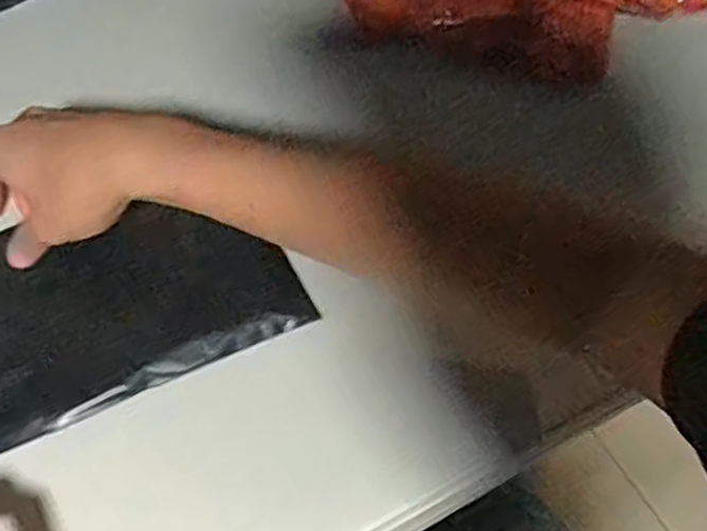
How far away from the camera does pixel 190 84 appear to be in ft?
2.288

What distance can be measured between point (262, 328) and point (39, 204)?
0.474ft

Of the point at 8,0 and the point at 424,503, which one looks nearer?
the point at 424,503

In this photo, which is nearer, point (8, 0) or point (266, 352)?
point (266, 352)

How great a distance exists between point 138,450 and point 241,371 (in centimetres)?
7.4

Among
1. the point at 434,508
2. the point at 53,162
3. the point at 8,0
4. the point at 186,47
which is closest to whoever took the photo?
the point at 53,162

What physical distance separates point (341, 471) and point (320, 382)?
53 millimetres

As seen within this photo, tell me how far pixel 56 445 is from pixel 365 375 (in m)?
0.180

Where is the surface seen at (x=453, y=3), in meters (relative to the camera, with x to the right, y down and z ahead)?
(0.073, -0.196, 0.588)

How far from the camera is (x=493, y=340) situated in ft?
1.442

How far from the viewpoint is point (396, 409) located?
45.2cm

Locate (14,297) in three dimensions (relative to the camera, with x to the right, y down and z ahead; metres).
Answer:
(-0.213, 0.020, 0.467)

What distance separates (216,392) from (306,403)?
0.053 metres

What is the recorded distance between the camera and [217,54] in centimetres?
68.6

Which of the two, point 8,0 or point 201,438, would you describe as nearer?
point 201,438

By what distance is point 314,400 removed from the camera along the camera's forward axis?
0.453 metres

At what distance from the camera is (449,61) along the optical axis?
592 mm

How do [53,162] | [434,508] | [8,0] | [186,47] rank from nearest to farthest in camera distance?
[53,162]
[434,508]
[8,0]
[186,47]

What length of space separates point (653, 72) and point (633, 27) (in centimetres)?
3.7

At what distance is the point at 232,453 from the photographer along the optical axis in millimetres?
437

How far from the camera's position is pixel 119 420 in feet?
1.390

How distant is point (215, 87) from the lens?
0.695 meters

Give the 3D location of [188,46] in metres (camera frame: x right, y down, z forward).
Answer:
(-0.149, -0.196, 0.687)
